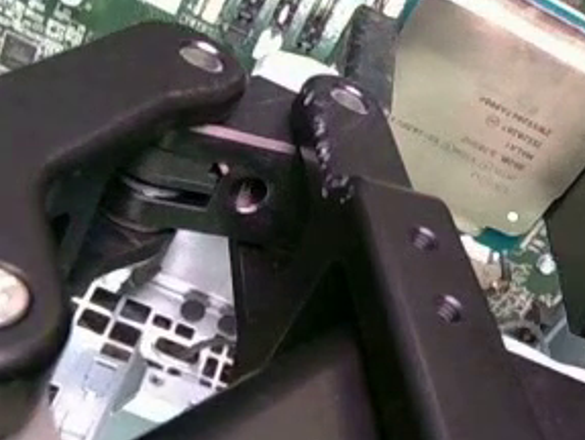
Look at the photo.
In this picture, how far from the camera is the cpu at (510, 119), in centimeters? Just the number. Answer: 14.1
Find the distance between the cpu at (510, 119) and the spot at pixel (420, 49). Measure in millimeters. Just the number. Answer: 21
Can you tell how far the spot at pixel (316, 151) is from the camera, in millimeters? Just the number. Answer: 99
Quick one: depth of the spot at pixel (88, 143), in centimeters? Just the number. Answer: 8.4
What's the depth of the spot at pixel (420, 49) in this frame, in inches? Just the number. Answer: 5.4
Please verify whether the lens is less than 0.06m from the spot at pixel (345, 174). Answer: no
